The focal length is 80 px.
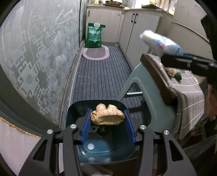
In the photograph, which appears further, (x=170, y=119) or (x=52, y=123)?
(x=52, y=123)

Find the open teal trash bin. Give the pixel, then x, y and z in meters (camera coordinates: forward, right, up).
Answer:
(76, 108), at (0.301, -0.122, -0.072)

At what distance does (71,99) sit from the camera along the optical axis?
1.893 ft

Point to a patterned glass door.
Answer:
(34, 54)

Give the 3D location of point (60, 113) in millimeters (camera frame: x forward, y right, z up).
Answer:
(389, -258, -129)

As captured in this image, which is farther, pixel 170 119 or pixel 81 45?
pixel 81 45

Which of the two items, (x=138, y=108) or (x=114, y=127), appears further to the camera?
(x=138, y=108)

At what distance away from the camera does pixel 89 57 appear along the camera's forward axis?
3.259 ft

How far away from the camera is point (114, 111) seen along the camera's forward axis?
4.25 inches

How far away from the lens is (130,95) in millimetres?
512

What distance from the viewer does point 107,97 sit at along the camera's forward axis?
26.02 inches

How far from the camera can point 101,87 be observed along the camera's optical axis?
0.71m

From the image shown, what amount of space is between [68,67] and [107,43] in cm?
103.8

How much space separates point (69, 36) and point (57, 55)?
24.9 centimetres

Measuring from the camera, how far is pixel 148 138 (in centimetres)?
5.9

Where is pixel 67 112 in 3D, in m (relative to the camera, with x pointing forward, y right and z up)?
(0.255, -0.136, -0.077)

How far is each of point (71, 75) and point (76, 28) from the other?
47.3 centimetres

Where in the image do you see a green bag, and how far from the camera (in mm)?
(94, 36), 1055 mm

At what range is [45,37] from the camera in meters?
0.19

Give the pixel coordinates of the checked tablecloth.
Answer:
(190, 92)

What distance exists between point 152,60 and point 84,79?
2.123ft
